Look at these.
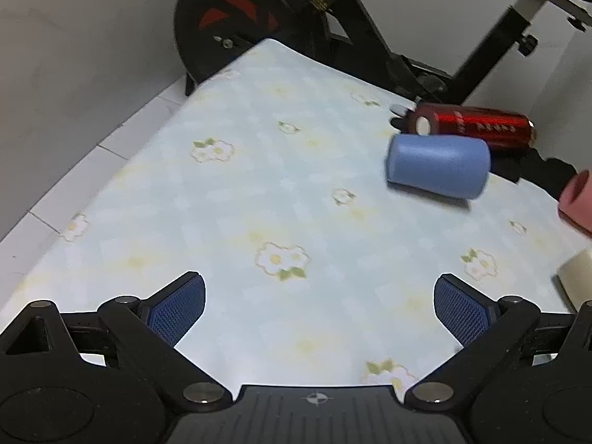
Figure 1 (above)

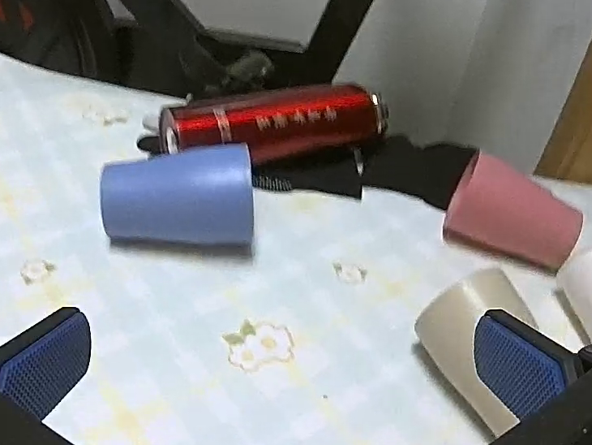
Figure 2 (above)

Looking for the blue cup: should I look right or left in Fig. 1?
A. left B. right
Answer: B
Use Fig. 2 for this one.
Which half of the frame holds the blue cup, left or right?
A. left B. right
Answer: A
